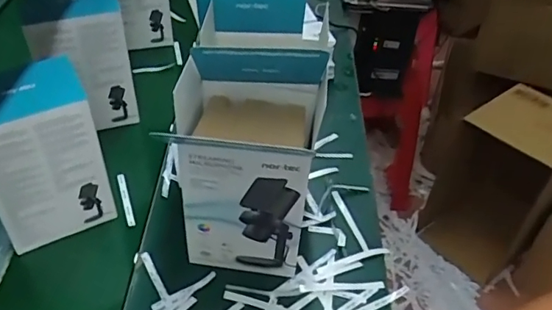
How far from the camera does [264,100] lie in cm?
65.4

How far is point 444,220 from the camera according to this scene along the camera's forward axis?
1.65 metres

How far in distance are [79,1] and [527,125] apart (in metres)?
1.11

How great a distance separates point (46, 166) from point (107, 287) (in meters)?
0.23

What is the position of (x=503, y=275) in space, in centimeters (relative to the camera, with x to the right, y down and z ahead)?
(66.4, 35.1, 156.7)

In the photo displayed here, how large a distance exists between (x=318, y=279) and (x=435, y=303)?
2.995ft

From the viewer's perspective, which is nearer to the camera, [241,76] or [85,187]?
[241,76]

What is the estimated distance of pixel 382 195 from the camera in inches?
67.11

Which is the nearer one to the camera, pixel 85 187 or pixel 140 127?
pixel 85 187

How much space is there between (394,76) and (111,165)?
0.79m

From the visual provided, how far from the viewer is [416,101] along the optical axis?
5.024 ft

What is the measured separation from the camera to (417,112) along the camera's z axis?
1.57m

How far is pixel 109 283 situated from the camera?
2.523ft

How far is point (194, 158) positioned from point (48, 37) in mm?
345

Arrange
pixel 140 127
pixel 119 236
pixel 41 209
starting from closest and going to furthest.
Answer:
pixel 41 209
pixel 119 236
pixel 140 127

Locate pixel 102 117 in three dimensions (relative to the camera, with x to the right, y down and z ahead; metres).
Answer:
(-0.310, -0.066, 0.899)

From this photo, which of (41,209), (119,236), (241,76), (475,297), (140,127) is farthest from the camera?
(475,297)

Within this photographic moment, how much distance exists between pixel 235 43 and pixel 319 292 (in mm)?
365

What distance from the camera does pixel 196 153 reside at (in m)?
0.57

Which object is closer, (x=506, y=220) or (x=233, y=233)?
(x=233, y=233)

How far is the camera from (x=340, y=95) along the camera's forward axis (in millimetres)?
974

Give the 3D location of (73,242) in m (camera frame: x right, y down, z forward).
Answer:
(-0.299, 0.129, 0.747)

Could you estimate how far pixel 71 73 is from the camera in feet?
2.08
